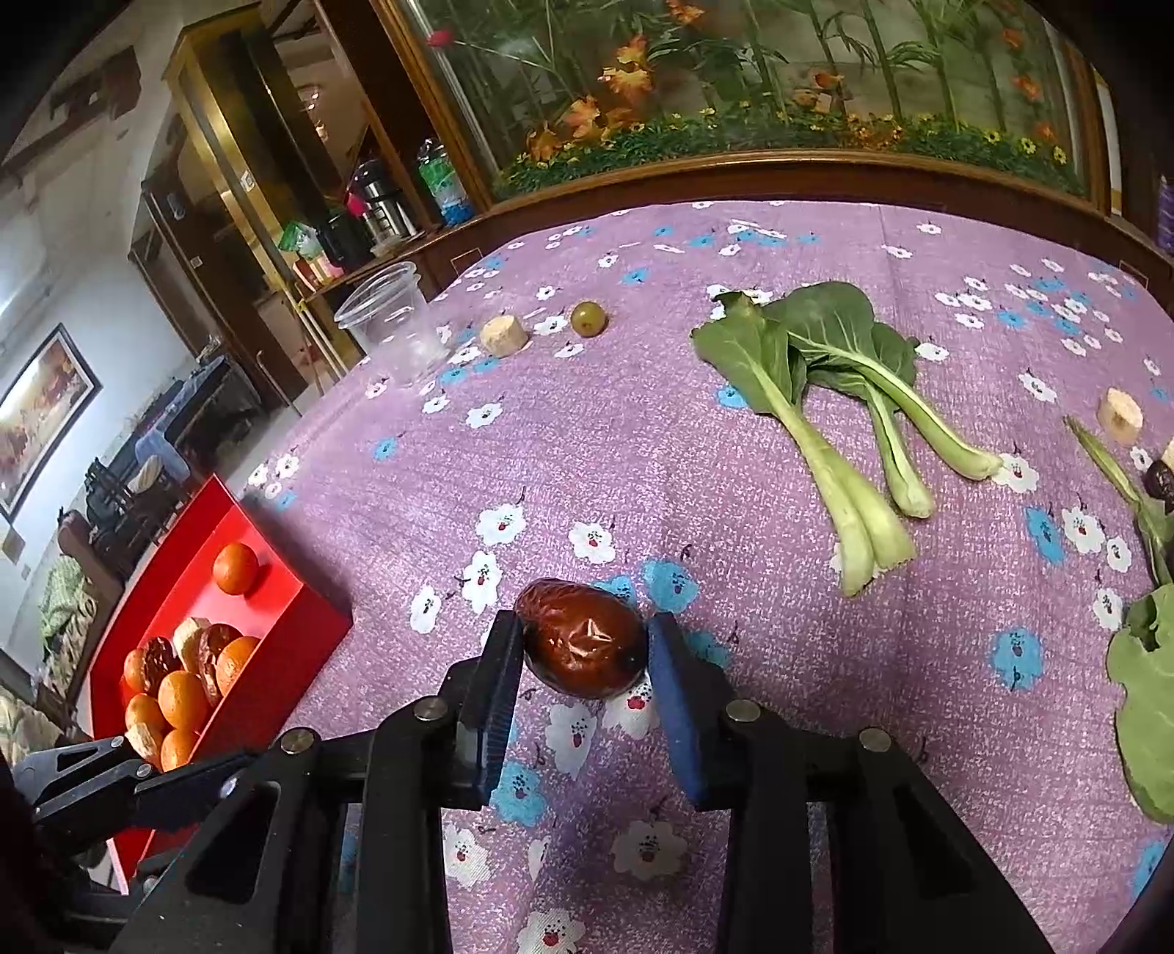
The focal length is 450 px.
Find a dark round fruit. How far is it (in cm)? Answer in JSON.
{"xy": [585, 637], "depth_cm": 10.8}
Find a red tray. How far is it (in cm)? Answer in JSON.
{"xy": [295, 624], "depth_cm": 16.1}
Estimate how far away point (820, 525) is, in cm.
13.9
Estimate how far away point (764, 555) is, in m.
0.140
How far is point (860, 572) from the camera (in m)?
0.119
